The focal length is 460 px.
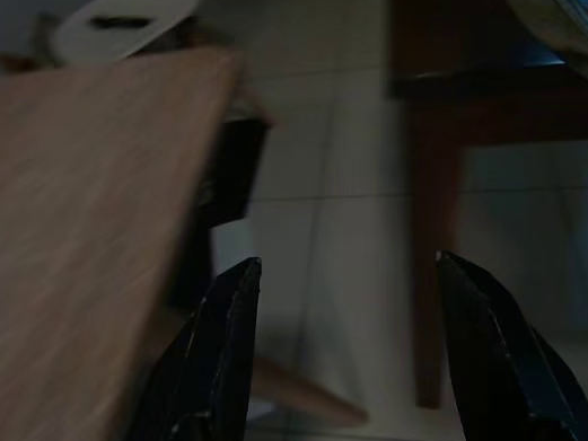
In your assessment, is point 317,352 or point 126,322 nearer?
point 126,322

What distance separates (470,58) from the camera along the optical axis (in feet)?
0.844

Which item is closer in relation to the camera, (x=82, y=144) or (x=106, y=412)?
(x=106, y=412)

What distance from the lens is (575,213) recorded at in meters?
0.924

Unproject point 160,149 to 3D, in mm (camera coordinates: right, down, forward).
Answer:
(-69, -37, 240)

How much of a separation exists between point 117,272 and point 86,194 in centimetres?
6.0

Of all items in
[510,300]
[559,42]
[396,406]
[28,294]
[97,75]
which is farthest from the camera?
[396,406]

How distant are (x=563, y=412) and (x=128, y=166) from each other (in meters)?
0.221

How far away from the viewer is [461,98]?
0.266m

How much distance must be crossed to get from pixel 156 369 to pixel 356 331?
2.810ft

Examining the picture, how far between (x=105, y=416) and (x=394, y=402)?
2.411ft

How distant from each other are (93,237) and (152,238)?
31 mm

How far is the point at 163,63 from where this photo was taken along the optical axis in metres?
0.292

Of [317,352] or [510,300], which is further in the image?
[317,352]

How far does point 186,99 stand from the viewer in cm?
26.0

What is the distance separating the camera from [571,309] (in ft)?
2.671

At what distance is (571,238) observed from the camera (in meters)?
0.892

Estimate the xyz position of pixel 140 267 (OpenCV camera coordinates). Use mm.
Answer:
(-64, 20, 195)

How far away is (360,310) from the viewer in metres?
0.921

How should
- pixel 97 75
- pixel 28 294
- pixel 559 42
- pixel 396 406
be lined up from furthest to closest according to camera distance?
pixel 396 406, pixel 97 75, pixel 28 294, pixel 559 42

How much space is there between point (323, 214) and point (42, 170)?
86.8cm

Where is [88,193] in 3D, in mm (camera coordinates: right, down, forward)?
(-103, -14, 234)

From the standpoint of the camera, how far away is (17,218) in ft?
0.785
